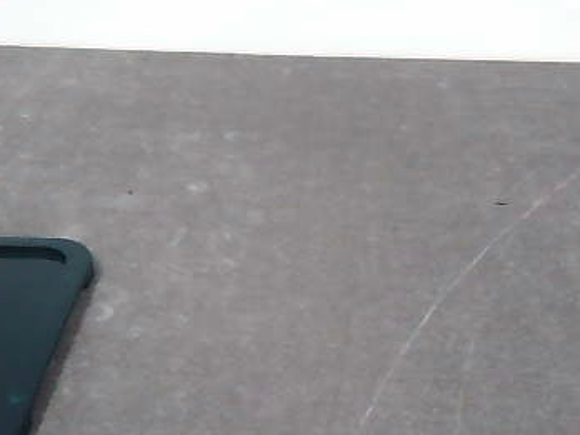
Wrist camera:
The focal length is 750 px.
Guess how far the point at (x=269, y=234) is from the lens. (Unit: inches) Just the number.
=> 16.4
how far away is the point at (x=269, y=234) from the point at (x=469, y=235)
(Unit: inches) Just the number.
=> 4.4
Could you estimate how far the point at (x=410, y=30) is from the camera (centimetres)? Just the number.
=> 68.8
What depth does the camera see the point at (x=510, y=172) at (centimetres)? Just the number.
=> 50.1
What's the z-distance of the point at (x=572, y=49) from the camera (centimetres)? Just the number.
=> 69.7
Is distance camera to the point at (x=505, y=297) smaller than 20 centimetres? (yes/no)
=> no
